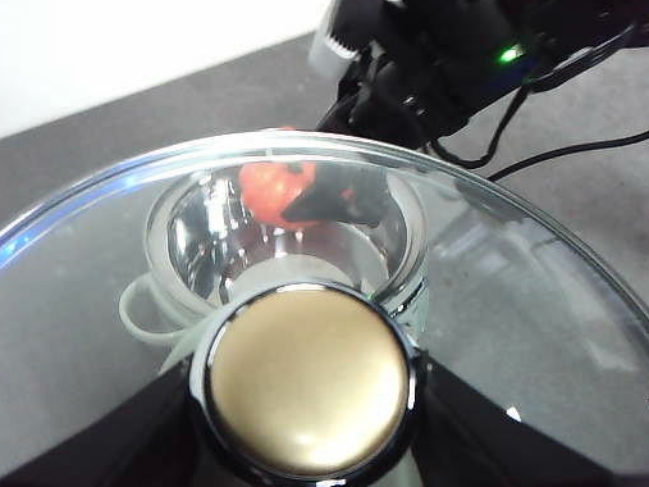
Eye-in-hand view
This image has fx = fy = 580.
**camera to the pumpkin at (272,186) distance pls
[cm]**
19.5

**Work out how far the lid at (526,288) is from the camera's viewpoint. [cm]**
19.3

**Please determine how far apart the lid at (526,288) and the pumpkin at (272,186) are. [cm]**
9.1

